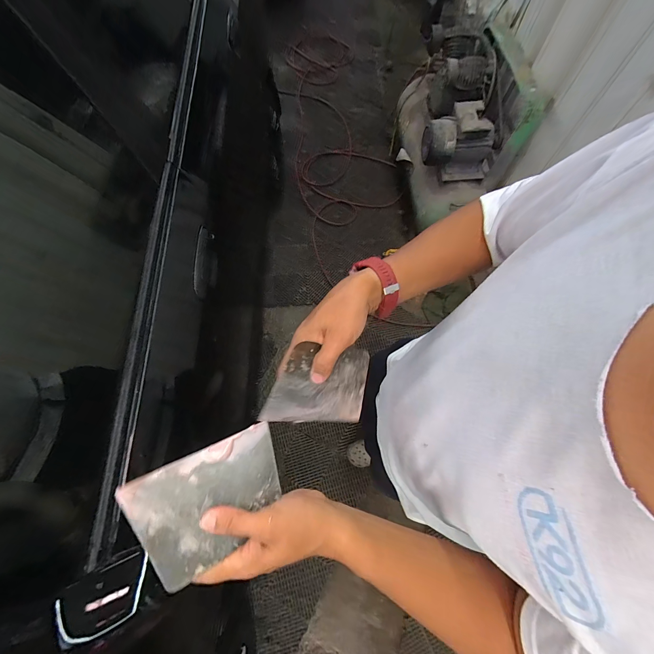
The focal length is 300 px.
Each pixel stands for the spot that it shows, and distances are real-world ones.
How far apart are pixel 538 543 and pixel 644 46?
1.321 meters

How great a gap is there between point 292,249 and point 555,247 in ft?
5.570

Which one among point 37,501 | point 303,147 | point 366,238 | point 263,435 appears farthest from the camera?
point 303,147

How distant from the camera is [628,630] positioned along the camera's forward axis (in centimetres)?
17.5

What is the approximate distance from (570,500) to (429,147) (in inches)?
56.21

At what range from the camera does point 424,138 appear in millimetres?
1254

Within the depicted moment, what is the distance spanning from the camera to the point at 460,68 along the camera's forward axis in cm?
125.4

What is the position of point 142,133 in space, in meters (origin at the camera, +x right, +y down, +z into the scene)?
(-0.428, -0.450, 0.698)

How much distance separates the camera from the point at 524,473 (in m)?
0.226

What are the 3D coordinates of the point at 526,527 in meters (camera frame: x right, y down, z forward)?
(0.148, 0.149, 0.223)

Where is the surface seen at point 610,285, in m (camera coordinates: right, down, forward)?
(0.195, -0.029, 0.206)

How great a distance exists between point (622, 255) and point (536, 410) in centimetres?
12.2

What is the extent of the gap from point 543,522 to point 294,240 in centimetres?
182.5

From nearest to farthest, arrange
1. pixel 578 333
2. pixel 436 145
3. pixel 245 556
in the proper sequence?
pixel 578 333, pixel 245 556, pixel 436 145

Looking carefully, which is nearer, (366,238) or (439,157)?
(439,157)

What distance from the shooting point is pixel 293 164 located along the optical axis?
1.977 m

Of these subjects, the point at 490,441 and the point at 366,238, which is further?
the point at 366,238

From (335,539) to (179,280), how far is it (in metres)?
1.372

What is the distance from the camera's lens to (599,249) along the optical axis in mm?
221

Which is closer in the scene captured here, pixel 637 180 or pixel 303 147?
pixel 637 180

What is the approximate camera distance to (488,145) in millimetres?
1294

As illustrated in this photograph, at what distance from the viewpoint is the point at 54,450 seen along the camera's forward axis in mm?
845

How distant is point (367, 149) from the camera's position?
7.347 feet
